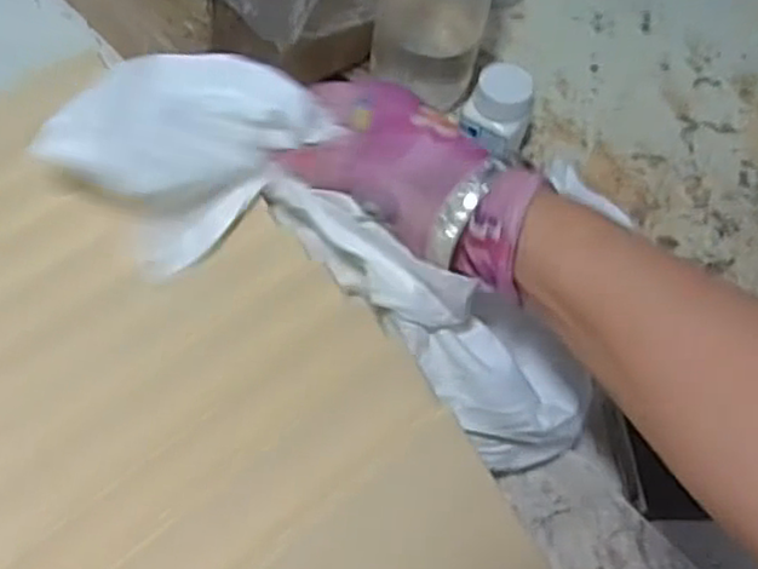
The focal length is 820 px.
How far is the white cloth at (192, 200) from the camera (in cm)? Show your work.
Opposite edges: (116, 67), (526, 470)
Actual size ~ 27.3 cm
Size in the image = sqrt((526 - 116)**2 + (470 - 67)**2) = 575 px
Depth = focal length * actual size / size in the image = 820 * 27.3 / 575 = 38.9 cm
